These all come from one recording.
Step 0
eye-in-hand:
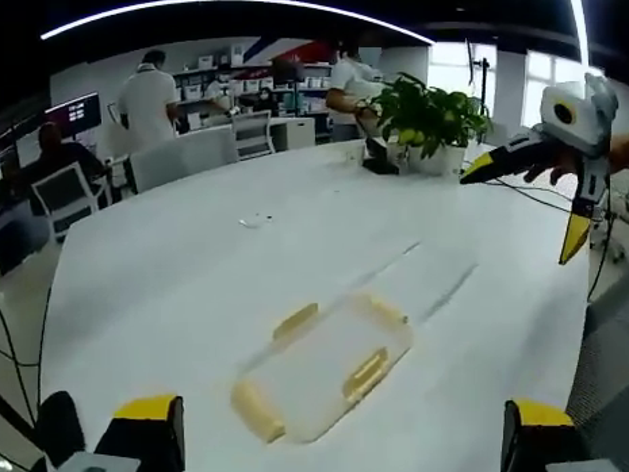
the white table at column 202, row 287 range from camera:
391 mm
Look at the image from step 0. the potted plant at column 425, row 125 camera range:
770 mm
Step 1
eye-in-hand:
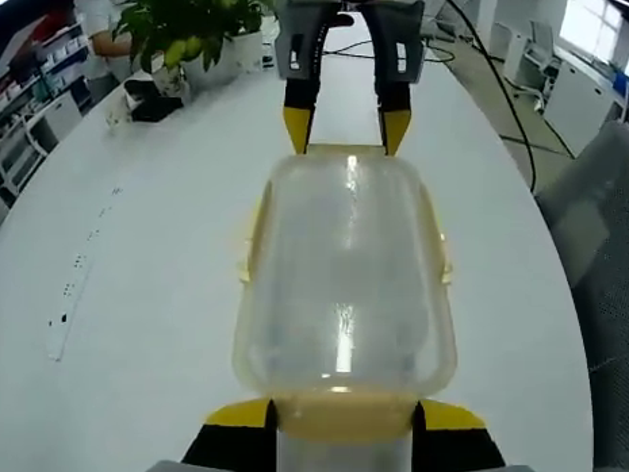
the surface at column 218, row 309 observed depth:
237 mm
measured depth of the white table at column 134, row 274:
269 mm
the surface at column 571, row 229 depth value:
257 mm
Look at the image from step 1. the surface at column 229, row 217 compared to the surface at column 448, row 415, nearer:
the surface at column 448, row 415
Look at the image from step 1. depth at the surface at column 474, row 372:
182 mm
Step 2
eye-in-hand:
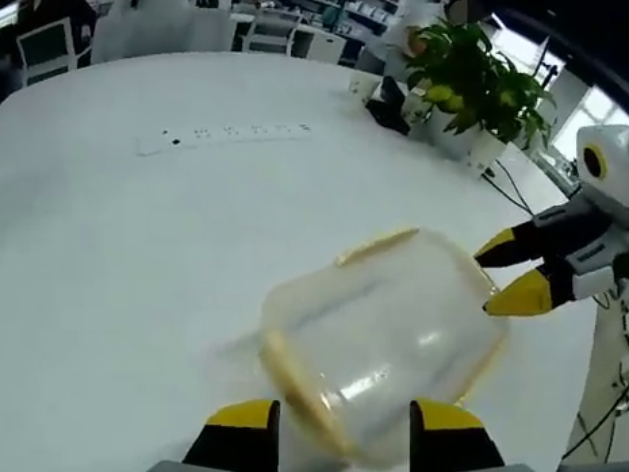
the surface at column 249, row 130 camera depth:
393 mm
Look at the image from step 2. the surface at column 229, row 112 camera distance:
419 mm
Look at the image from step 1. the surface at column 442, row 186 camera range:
312 mm
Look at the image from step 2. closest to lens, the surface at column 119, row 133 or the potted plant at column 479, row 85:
the surface at column 119, row 133
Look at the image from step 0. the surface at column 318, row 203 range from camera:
646 mm
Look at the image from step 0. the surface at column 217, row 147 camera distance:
1106 mm
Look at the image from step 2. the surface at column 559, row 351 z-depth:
275 mm
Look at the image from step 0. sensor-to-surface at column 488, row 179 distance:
263 mm
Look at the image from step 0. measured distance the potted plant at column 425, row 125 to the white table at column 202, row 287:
741 mm
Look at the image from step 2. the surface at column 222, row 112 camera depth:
415 mm
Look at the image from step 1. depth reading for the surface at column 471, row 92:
2284 mm
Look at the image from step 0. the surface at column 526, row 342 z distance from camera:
254 mm
